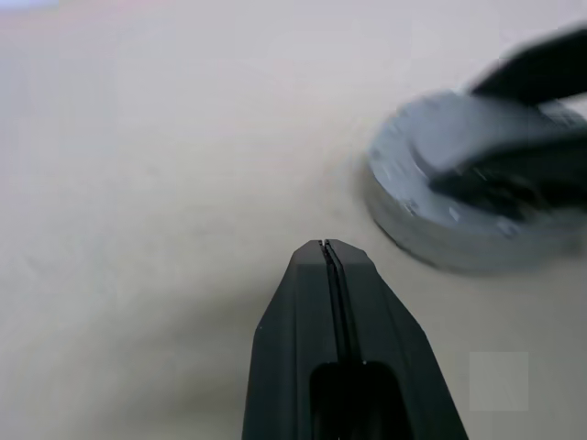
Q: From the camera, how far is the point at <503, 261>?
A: Around 5.8 inches.
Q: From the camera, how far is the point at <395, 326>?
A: Around 2.5 inches.
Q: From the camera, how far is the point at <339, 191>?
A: Around 7.4 inches.
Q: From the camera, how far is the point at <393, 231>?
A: Around 6.3 inches.
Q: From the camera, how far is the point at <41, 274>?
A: Around 6.4 inches.
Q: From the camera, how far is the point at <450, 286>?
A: Around 5.8 inches.
